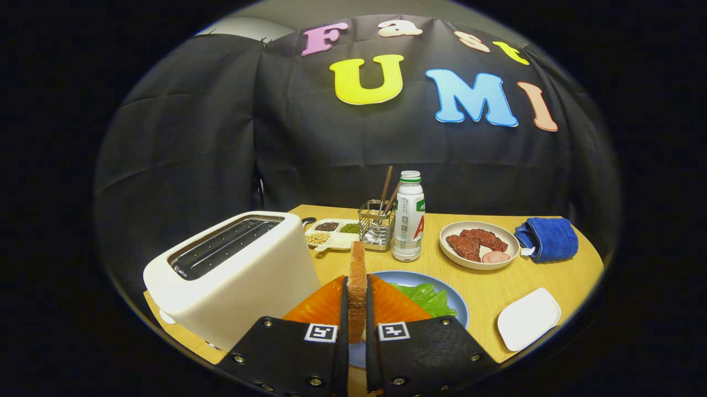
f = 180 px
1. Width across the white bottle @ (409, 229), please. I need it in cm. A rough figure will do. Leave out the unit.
5
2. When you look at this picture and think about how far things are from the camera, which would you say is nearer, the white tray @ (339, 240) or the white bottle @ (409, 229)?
white bottle
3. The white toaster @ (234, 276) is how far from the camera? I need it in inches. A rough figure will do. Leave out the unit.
4
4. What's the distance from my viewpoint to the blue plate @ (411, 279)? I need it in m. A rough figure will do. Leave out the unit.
0.27
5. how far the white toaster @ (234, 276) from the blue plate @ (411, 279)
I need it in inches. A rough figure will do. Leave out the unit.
10
